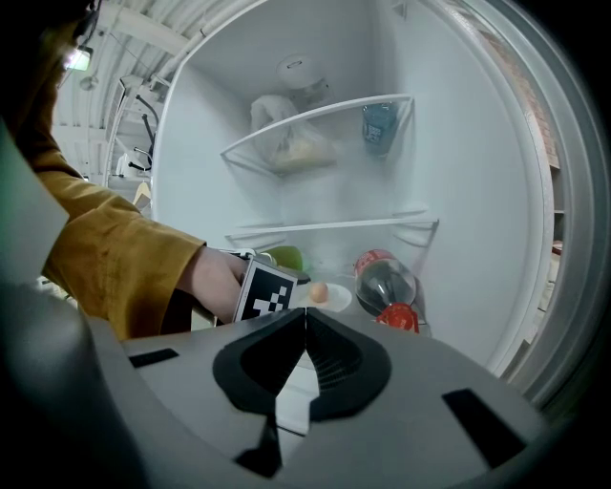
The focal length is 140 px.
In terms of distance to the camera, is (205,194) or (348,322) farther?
(205,194)

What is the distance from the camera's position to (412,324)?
0.137 metres

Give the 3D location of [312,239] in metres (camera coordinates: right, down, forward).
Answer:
(0.020, -0.010, 0.527)

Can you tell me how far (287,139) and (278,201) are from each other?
0.215 meters

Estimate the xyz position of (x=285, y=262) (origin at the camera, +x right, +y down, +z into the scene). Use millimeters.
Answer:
(-55, 52, 368)

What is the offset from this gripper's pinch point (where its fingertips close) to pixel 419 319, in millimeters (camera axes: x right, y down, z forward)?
(205, 84, 93)

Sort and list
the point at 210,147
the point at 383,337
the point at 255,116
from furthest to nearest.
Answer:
the point at 255,116, the point at 210,147, the point at 383,337

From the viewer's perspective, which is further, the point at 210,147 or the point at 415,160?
the point at 210,147

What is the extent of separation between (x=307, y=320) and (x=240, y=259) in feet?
0.346

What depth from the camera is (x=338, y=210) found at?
476mm

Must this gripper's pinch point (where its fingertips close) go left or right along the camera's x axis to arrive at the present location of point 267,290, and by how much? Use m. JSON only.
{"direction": "left", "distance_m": 0.024}

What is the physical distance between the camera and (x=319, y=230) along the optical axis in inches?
20.19

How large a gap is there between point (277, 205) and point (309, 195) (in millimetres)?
123

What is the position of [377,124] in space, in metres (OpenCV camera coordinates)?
(0.146, -0.244, 0.235)

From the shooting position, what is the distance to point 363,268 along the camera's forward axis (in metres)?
0.251

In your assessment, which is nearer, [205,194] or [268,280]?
[268,280]

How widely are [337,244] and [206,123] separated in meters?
0.506

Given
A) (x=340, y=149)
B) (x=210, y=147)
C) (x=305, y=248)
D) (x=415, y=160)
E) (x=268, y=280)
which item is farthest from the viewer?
(x=305, y=248)

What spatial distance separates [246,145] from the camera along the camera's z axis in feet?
1.151

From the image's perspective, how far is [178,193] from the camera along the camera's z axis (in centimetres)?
20.2

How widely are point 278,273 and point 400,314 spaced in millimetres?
152

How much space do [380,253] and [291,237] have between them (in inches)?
13.87

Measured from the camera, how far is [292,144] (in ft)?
1.233

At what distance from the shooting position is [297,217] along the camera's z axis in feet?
1.736

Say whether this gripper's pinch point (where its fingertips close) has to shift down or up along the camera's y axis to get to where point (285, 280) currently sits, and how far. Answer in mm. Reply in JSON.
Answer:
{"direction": "up", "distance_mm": 21}

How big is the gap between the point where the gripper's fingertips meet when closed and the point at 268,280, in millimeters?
33

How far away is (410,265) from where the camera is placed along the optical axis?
0.926 feet
